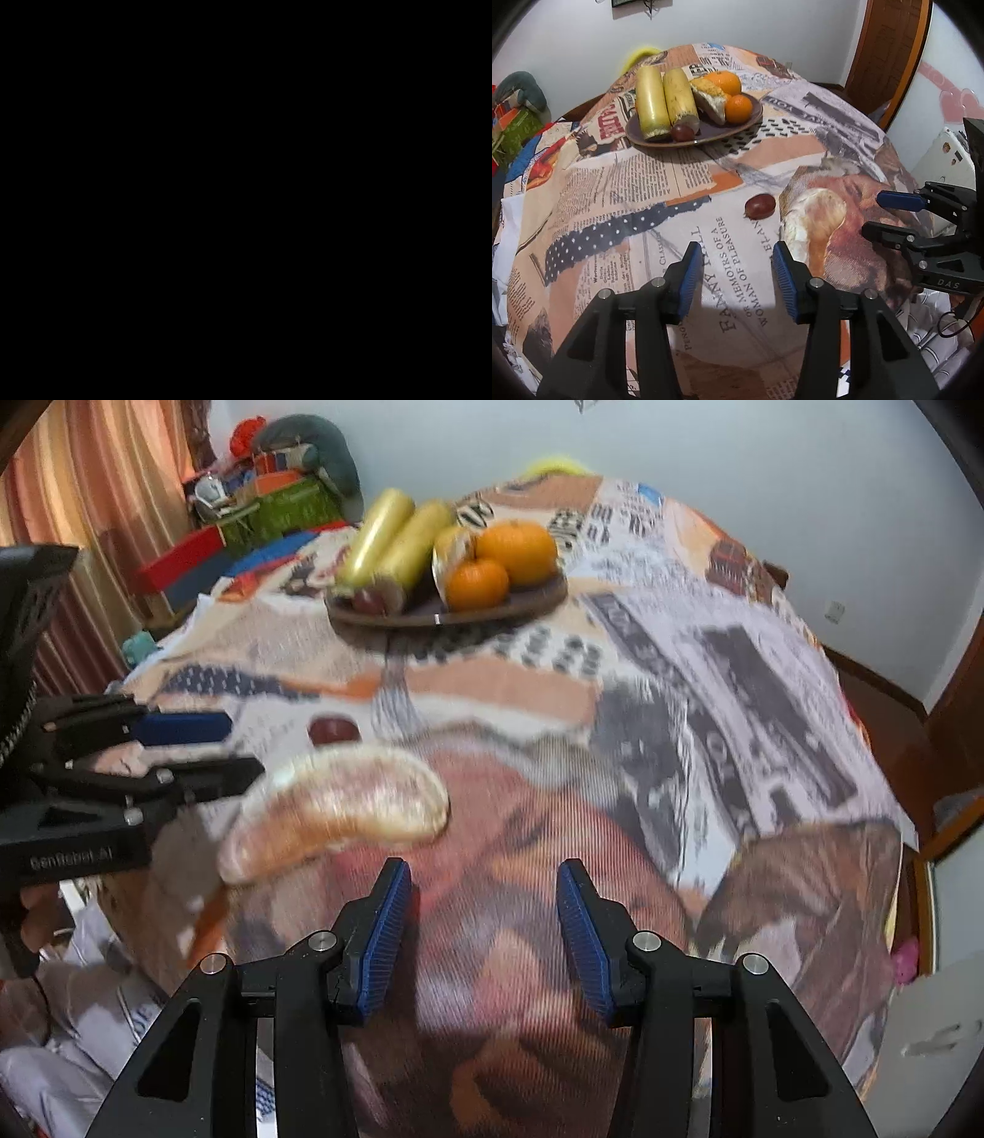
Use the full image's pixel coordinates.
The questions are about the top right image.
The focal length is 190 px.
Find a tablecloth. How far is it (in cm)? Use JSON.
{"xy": [615, 191], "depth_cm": 16.1}
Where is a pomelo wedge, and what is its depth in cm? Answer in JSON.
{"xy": [812, 220], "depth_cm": 13.6}
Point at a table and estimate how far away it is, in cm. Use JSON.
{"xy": [646, 191], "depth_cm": 16.8}
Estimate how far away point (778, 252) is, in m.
0.11
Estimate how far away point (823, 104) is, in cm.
32.0
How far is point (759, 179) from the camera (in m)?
0.18
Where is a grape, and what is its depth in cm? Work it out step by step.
Position in the image: (759, 205)
Edge pixels: (744, 210), (775, 203)
Apparent size = sqrt((775 - 744)**2 + (210 - 203)**2) = 32 px
Physical size ~ 2.7 cm
Depth = focal length * physical size / apparent size = 190 * 2.7 / 32 = 16.0 cm
